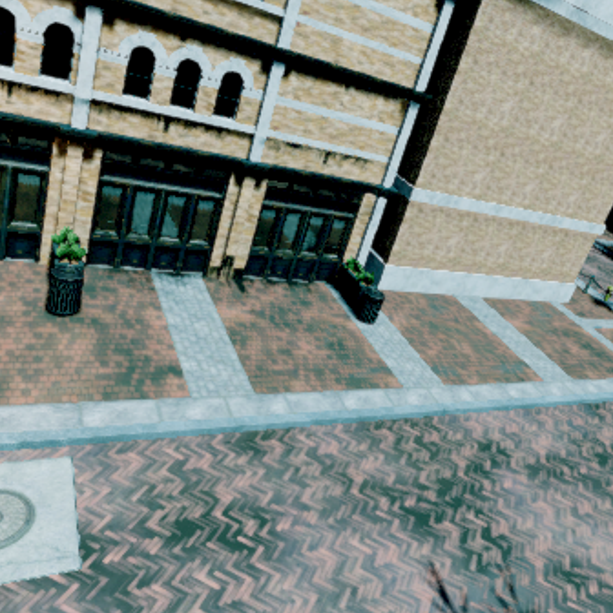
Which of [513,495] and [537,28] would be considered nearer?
[513,495]

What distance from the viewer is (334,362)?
46.7ft

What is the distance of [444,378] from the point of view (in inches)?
584

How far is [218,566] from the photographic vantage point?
8912 millimetres

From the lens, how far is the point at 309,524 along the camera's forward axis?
9922 mm

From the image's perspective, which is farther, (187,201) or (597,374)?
(597,374)

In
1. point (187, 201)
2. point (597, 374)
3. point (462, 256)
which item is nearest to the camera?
point (187, 201)

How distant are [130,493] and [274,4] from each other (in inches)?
414

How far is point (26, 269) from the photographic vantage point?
14.4 m

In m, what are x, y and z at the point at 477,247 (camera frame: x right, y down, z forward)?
(5.94, -2.06, 19.40)

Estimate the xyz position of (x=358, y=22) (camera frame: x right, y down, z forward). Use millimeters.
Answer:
(1324, -7017, 13989)

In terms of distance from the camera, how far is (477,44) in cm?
1536

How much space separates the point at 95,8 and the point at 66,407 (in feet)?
25.4

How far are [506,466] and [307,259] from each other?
26.7ft

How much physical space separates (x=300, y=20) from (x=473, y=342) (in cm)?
1005

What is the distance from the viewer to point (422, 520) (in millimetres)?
10535

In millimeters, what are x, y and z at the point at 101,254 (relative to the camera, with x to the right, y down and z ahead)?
(-4873, -1329, 15276)

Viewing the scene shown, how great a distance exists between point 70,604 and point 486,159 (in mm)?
15249

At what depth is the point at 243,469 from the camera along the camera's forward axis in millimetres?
10661

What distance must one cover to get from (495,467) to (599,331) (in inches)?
448

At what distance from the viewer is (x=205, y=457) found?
35.2 feet

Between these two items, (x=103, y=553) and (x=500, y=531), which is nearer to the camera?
(x=103, y=553)

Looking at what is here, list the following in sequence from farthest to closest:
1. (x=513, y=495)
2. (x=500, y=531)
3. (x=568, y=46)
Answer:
(x=568, y=46) > (x=513, y=495) > (x=500, y=531)
